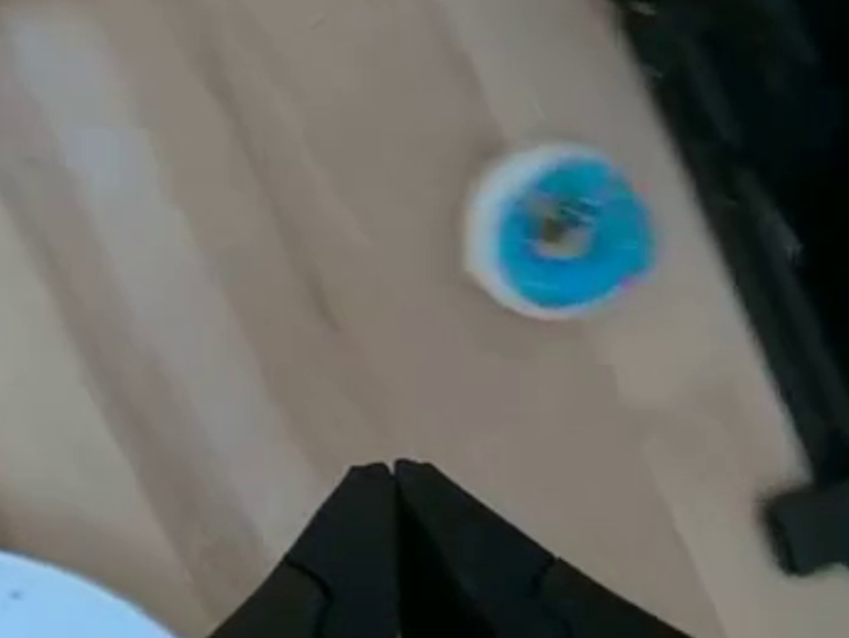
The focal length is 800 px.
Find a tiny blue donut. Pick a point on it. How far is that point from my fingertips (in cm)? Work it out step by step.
Where the fingertips would meet: pixel (383, 481), depth ≈ 11.0 cm
Tiny blue donut: pixel (557, 215), depth ≈ 22.2 cm
Ahead = object depth - fingertip depth = 22.2 - 11.0 = 11.2 cm
Right of the fingertips ≈ 5.9 cm
Down from the fingertips ≈ -5.4 cm
Distance = sqrt(ahead^2 + right^2 + down^2) = sqrt(11.2^2 + 5.9^2 + (-5.4)^2) = 13.8 cm
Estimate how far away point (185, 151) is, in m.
0.234
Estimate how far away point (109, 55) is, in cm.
23.1
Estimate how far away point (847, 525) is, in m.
0.249
